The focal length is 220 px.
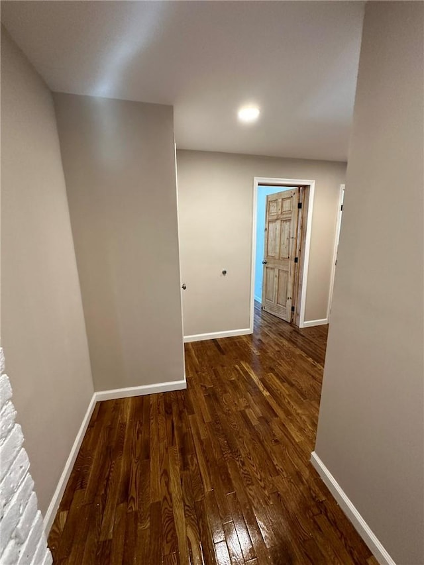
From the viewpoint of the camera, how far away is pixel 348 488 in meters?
1.18

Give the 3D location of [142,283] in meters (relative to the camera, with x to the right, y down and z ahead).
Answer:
(-0.59, 0.01, 1.89)

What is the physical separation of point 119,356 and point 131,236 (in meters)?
1.06

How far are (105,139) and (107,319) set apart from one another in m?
1.39

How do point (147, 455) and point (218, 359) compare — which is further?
point (218, 359)

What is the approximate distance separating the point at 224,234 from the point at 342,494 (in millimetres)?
2535

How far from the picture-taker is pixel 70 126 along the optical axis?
1559 mm

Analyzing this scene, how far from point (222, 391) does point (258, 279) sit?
11.0 feet

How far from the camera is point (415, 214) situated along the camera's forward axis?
80 centimetres

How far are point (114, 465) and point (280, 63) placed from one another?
2.65 m

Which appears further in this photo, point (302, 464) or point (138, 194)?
point (138, 194)

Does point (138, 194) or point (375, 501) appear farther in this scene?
point (138, 194)

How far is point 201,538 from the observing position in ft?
3.59

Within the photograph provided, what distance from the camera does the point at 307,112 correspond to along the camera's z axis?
1.79 meters

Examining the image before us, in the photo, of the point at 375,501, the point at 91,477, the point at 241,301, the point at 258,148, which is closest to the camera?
the point at 375,501

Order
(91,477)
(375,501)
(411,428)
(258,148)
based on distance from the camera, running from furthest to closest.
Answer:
1. (258,148)
2. (91,477)
3. (375,501)
4. (411,428)

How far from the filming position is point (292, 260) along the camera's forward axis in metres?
3.48

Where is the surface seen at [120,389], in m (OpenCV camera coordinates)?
(-0.84, 0.98, 2.04)

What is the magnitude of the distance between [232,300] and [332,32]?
2.56 metres

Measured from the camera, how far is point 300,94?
1.56 meters

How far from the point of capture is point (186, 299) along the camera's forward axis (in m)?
2.98

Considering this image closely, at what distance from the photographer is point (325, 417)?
1.33 m

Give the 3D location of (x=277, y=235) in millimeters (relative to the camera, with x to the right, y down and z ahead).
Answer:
(1110, -792, 3748)
